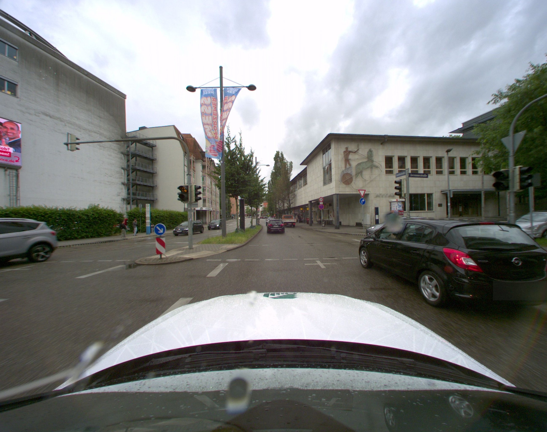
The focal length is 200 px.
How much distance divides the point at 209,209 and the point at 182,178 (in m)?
11.6

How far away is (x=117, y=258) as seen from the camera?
8359 millimetres

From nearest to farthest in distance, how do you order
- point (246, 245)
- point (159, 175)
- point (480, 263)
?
point (480, 263) → point (246, 245) → point (159, 175)

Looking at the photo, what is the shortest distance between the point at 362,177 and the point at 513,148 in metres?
13.7

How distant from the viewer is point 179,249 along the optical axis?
400 inches

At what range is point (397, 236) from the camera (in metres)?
4.86

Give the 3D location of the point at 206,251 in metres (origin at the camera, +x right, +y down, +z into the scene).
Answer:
(-3.16, 1.63, 9.08)

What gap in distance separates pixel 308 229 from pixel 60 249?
75.3ft

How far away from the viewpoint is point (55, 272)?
20.3ft

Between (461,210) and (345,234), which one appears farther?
(461,210)

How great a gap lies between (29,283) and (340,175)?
22.2 metres

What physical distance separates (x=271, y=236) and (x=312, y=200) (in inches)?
585

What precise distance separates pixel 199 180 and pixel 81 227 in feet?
110

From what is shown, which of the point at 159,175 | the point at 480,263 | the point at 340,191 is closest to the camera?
the point at 480,263

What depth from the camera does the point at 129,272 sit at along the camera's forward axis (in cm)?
596

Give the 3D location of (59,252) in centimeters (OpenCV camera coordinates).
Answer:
(-904, 153, 851)

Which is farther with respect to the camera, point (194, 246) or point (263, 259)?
point (194, 246)

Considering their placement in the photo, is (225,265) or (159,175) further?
(159,175)

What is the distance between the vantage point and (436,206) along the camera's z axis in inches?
927

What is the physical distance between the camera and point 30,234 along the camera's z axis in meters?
7.69

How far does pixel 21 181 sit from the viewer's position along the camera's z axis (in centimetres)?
2571

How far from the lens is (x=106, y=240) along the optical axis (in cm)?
1781

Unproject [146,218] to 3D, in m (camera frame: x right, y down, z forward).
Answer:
(-14.55, 0.43, 22.84)
